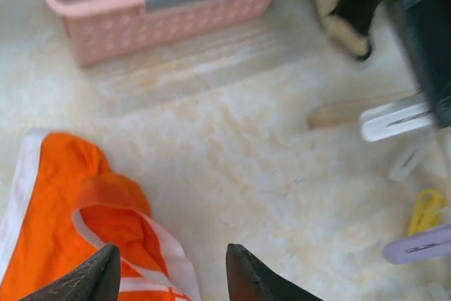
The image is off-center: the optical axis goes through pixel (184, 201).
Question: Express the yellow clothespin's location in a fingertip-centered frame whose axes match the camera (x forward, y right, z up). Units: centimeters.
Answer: (17.1, 22.2, 1.7)

